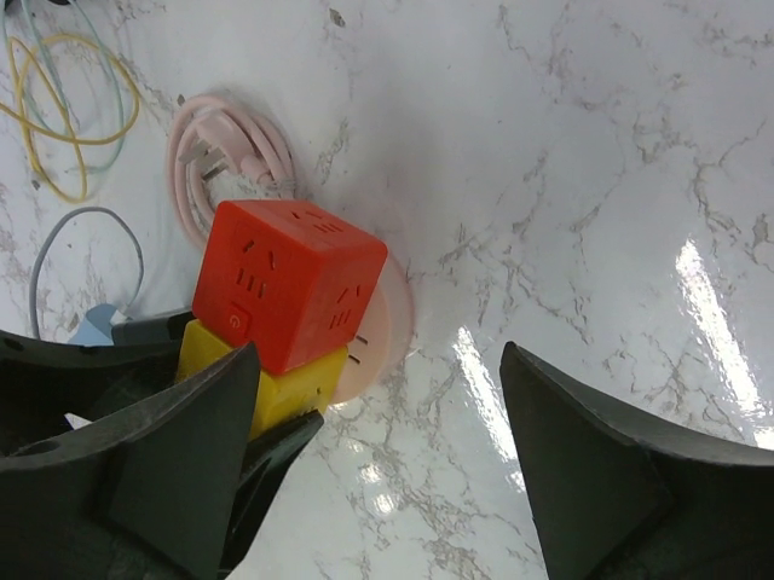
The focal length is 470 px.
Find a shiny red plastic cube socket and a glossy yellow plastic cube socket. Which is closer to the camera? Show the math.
Shiny red plastic cube socket: at (288, 277), depth ≈ 19.3 cm
Glossy yellow plastic cube socket: at (305, 389), depth ≈ 22.6 cm
Depths: 19.3 < 22.6
Answer: shiny red plastic cube socket
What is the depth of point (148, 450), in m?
0.08
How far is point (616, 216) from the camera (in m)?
0.21
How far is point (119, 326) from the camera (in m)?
0.30
